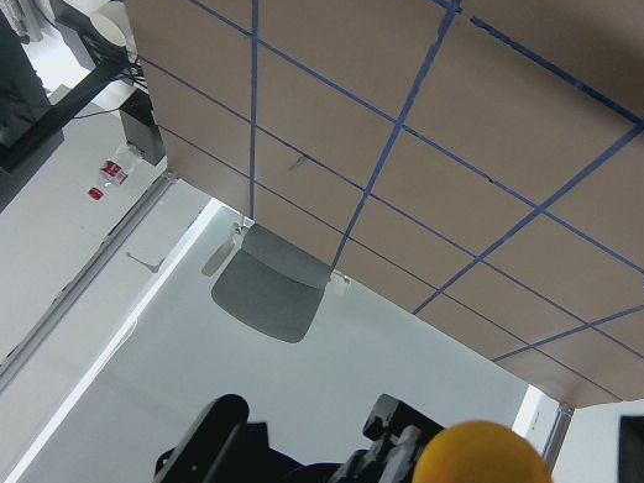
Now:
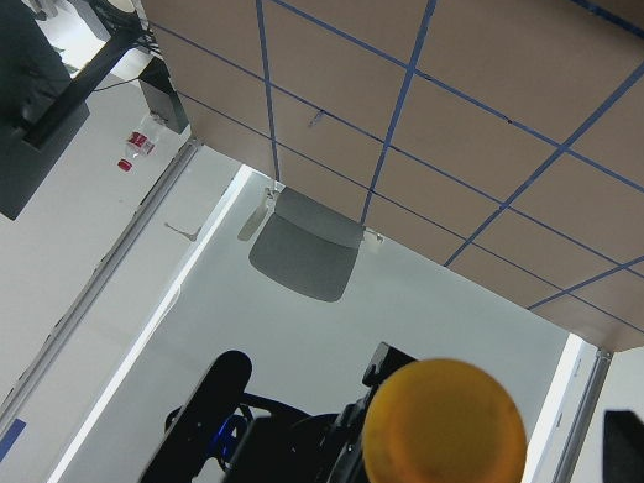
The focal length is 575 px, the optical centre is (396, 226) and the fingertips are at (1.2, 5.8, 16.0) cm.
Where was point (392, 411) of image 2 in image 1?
[441, 469]
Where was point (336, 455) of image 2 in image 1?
out of view
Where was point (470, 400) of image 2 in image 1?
[508, 461]
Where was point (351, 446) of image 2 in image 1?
out of view
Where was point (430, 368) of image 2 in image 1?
[471, 429]
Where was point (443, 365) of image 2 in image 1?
[482, 426]
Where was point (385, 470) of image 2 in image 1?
out of view
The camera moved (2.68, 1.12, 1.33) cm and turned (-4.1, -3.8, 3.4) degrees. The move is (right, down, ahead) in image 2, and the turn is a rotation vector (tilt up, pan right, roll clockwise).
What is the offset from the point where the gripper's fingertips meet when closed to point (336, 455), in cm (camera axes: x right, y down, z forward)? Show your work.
Same point in image 1: out of view, so can't triangulate
Estimated depth ≈ 27.7 cm
Right of the camera = (x - centre x) × depth / focal length = (336 - 396) × 27.7 / 575 = -2.9 cm
Down from the camera = (y - centre y) × depth / focal length = (455 - 226) × 27.7 / 575 = 11.0 cm
Offset = (right, down, depth) - fingertips = (-2.9, 11.0, 27.7) - (1.2, 5.8, 16.0) = (-4.1, 5.2, 11.7) cm
Would the fingertips close on that exact spot? no
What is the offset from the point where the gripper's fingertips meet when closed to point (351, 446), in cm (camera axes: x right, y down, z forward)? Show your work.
Same point in image 1: out of view, so can't triangulate
Estimated depth ≈ 27.7 cm
Right of the camera = (x - centre x) × depth / focal length = (351 - 396) × 27.7 / 575 = -2.2 cm
Down from the camera = (y - centre y) × depth / focal length = (446 - 226) × 27.7 / 575 = 10.6 cm
Offset = (right, down, depth) - fingertips = (-2.2, 10.6, 27.7) - (1.2, 5.8, 16.0) = (-3.4, 4.8, 11.7) cm
Would the fingertips close on that exact spot? no
